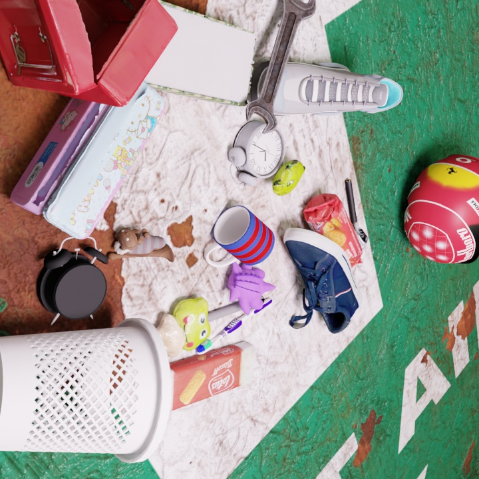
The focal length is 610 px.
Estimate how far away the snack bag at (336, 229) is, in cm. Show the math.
Endpoints: (317, 195), (353, 265)
Real span ~ 15.4 cm
Apparent span = sqrt((353 - 317)**2 + (265 - 195)**2) = 79 px
Depth = focal length * real span / apparent span = 610 * 15.4 / 79 = 118.9 cm
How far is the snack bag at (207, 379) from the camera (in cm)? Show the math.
Endpoints: (173, 385), (255, 357)
Real span ~ 15.0 cm
Apparent span = sqrt((255 - 173)**2 + (385 - 357)**2) = 87 px
Depth = focal length * real span / apparent span = 610 * 15.0 / 87 = 105.2 cm
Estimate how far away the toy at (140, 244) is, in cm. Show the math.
Endpoints: (107, 253), (174, 255)
Real span ~ 9.8 cm
Apparent span = sqrt((174 - 107)**2 + (255 - 253)**2) = 67 px
Depth = focal length * real span / apparent span = 610 * 9.8 / 67 = 89.2 cm
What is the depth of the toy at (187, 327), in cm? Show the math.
Endpoints: (178, 300), (178, 355)
Real span ~ 8.9 cm
Apparent span = 355 - 300 = 55 px
Depth = focal length * real span / apparent span = 610 * 8.9 / 55 = 98.7 cm
